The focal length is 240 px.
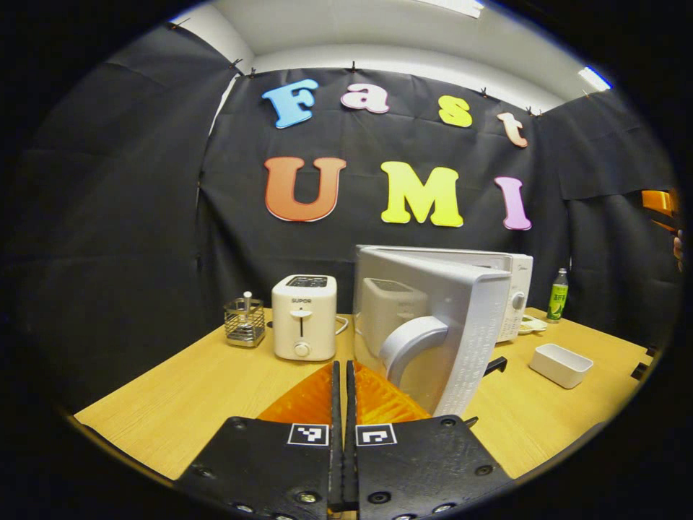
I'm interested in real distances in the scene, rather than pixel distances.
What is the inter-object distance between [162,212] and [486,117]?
1.590 metres

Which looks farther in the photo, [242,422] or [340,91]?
[340,91]

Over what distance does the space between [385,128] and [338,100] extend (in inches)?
11.69

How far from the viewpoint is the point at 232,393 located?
280 millimetres

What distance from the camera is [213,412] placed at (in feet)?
0.725

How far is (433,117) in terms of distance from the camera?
0.869 m

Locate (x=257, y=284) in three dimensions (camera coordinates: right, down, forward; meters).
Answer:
(-0.349, 0.110, 0.852)

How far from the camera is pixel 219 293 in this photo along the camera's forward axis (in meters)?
0.827

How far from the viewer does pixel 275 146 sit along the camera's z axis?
0.842 meters

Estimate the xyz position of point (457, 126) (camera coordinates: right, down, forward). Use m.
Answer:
(0.547, -0.760, 0.870)

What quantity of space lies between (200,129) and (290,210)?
594mm

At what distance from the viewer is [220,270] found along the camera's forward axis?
820 mm

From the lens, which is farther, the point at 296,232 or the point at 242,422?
the point at 296,232

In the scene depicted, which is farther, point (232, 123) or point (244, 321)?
point (232, 123)

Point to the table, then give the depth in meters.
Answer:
(191, 390), 0.256 meters

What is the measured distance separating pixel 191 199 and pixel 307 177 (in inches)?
18.66

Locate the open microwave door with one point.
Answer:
(437, 326)

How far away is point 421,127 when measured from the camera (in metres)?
0.872

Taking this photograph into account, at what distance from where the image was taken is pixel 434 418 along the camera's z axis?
0.214 ft
